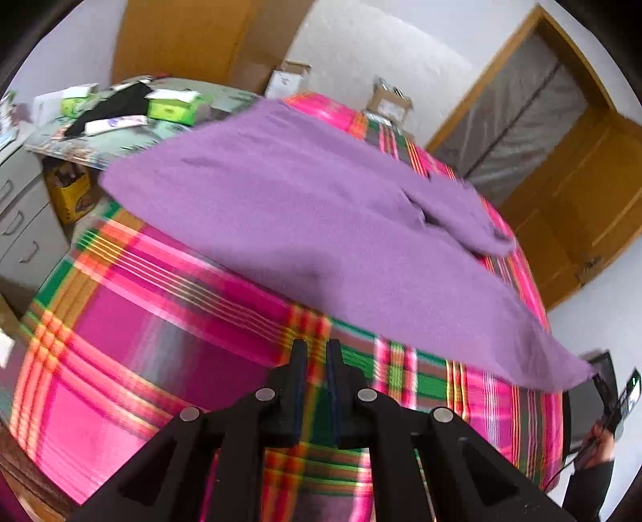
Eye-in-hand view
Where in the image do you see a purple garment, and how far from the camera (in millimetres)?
(305, 217), 184 mm
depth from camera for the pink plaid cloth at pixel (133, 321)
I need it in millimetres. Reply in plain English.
I'd estimate 105 mm.
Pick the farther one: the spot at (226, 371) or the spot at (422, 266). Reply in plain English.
Looks like the spot at (422, 266).
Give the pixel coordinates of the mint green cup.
I can't see the mint green cup here.
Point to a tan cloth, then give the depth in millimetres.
There isn't a tan cloth in this view.
